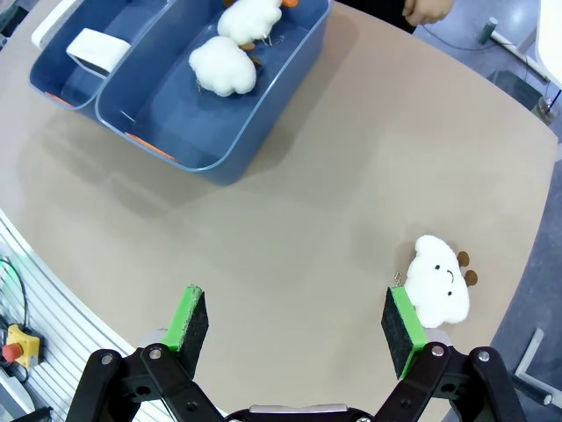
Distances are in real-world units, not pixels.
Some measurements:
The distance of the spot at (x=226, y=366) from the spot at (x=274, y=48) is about 43 centimetres.
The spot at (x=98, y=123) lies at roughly 43 centimetres from the camera.
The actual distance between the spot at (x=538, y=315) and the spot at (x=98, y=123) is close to 171 centimetres.
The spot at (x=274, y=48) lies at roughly 41 centimetres from the camera.
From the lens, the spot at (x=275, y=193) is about 39 centimetres away.
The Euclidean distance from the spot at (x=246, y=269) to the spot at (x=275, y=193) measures 10 centimetres.
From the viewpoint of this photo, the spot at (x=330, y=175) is 39 centimetres away.
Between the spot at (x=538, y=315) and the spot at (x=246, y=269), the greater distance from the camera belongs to the spot at (x=538, y=315).
